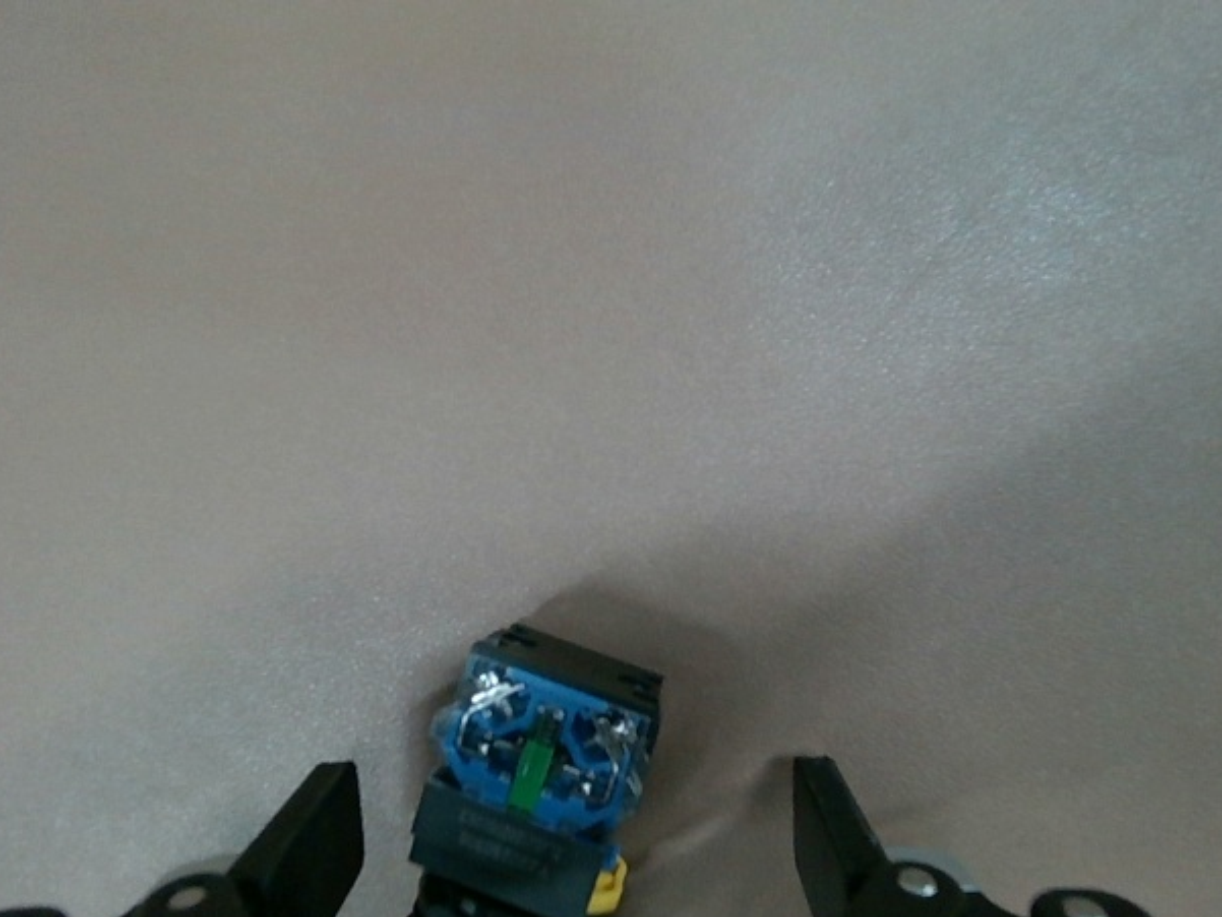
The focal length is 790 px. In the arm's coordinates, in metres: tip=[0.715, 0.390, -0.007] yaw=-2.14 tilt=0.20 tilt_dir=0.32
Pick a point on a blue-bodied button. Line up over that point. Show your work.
Blue-bodied button: pixel (552, 741)
Where the gripper would land: (577, 777)
Gap right in the image: about 0.004 m
Gap up in the image: about 0.018 m
Image right, in the arm's axes = (cos(yaw), sin(yaw)) = (cos(-2.14), sin(-2.14)) = (-0.539, -0.842)
Image up, in the arm's axes = (-sin(yaw), cos(yaw)) = (0.842, -0.539)
Move = gap right * image right + gap up * image up = 0.004 * (-0.539, -0.842) + 0.018 * (0.842, -0.539) = (0.013, -0.013) m
Goal = tip + move = (0.715, 0.390) + (0.013, -0.013) = (0.728, 0.377) m
Length of the move = sqrt(0.013^2 + (-0.013)^2) = 0.018 m
Lined up before moving (within 0.02 m)? 0.018 < 0.02, so yes
